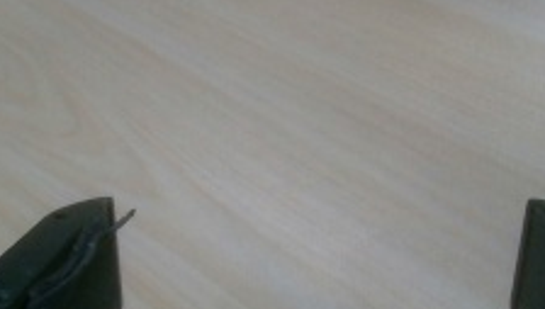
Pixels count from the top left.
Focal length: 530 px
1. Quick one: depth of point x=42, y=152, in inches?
7.9
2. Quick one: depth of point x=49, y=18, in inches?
9.7
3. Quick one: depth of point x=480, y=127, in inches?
6.9
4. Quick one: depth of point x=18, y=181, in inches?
7.6
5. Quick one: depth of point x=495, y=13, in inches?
8.0
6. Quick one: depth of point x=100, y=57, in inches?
8.9
